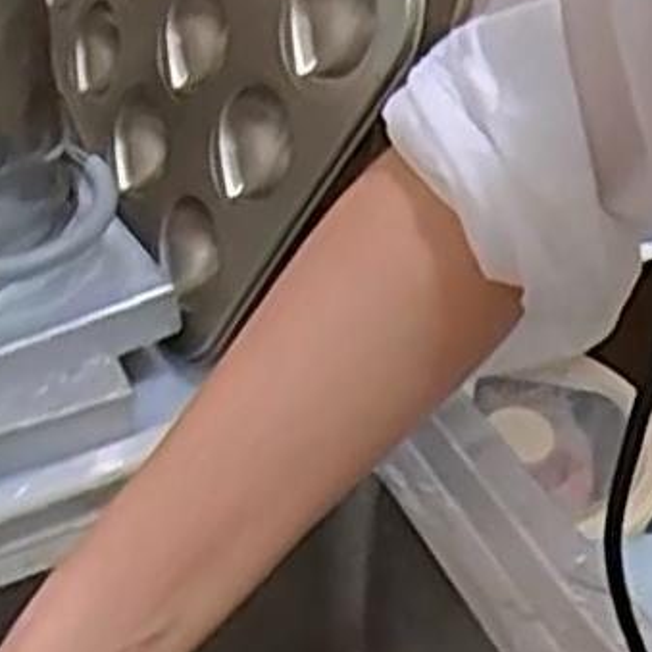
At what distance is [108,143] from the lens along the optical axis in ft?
2.54

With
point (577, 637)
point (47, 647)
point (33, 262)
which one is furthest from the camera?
point (33, 262)

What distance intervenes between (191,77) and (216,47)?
0.072ft

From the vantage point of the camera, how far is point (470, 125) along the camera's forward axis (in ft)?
1.33

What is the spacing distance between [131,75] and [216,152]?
10.9 centimetres

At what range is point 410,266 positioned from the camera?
0.41m

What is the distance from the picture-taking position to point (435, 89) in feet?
1.38

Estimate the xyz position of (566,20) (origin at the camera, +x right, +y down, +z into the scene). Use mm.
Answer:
(71, -90, 384)

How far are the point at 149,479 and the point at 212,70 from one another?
350 mm

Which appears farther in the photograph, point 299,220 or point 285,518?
point 299,220

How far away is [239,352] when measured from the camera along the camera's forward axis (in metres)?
0.42

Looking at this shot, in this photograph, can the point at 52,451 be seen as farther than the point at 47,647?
Yes

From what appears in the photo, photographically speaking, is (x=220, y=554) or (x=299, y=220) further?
(x=299, y=220)

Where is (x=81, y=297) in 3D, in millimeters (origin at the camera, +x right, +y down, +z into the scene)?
(-125, -15, 666)

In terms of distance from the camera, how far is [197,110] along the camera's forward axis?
0.68 m

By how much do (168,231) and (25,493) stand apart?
16.8cm

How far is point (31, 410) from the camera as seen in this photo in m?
0.65

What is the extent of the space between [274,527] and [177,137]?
346 millimetres

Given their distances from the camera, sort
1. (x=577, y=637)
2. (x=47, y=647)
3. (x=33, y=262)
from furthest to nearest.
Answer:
(x=33, y=262)
(x=577, y=637)
(x=47, y=647)

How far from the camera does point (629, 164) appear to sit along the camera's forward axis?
0.40 meters

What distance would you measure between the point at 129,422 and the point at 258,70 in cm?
18.8

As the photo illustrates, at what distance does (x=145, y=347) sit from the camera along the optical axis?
26.98 inches

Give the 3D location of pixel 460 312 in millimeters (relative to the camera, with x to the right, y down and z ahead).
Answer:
(43, -4, 420)
